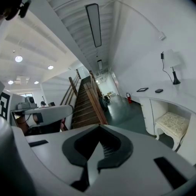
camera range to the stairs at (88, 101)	275 centimeters
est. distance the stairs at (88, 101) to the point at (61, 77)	204 centimeters
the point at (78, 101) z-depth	307 centimeters
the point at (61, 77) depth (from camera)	285 centimeters
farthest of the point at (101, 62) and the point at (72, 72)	The point at (72, 72)
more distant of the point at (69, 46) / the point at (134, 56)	The point at (69, 46)
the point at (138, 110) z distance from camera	153 centimeters
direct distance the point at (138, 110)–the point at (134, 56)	150 centimeters
